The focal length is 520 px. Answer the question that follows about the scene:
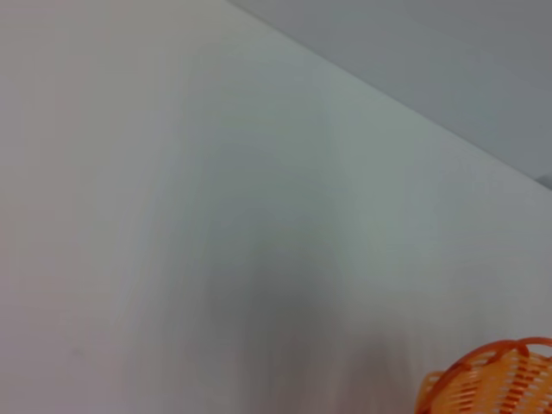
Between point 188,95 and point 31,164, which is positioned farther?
point 188,95

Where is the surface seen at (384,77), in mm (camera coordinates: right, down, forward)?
(83, -97, 386)

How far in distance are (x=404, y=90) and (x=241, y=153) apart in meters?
0.178

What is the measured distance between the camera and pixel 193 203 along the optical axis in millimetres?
246

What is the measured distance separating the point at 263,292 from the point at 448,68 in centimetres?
23.1

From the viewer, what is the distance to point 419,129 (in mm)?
410

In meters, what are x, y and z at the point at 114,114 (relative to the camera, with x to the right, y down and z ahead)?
(-0.070, -0.043, 0.239)

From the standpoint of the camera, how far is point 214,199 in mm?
254

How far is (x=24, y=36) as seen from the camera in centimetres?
22.7

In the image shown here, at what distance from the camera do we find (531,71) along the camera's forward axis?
37.8cm

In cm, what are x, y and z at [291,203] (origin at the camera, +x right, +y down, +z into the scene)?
(1.1, -0.4, 28.7)

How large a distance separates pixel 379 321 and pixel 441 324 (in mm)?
56

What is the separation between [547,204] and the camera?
50.0 centimetres

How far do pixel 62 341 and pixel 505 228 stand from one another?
35.9cm

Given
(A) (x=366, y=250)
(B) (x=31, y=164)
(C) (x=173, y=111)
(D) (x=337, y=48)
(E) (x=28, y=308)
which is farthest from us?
(D) (x=337, y=48)

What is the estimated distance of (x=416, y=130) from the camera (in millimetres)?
406

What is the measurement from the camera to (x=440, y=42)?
357 mm

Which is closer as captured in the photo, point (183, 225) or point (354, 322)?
point (183, 225)

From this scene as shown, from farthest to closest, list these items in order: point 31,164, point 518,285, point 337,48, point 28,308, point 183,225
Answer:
point 518,285, point 337,48, point 183,225, point 31,164, point 28,308

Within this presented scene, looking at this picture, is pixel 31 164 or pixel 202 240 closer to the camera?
pixel 31 164

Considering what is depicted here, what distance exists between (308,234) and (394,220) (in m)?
0.081

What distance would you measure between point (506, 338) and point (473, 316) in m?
0.036

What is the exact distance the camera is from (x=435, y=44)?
0.359 meters
